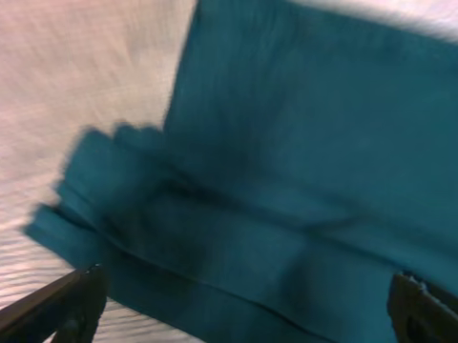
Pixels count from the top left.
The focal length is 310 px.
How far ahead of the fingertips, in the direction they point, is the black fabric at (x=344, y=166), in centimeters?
11.5 cm
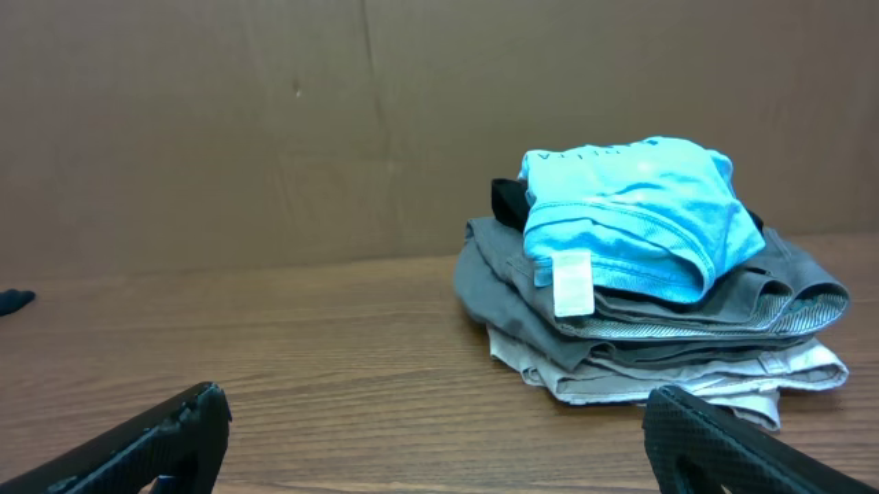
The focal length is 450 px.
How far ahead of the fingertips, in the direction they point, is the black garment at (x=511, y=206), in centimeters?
36.3 cm
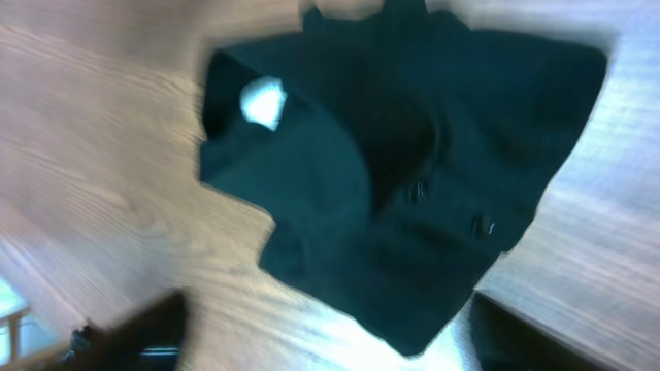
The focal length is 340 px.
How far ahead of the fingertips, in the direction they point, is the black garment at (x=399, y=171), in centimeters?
14.1 cm
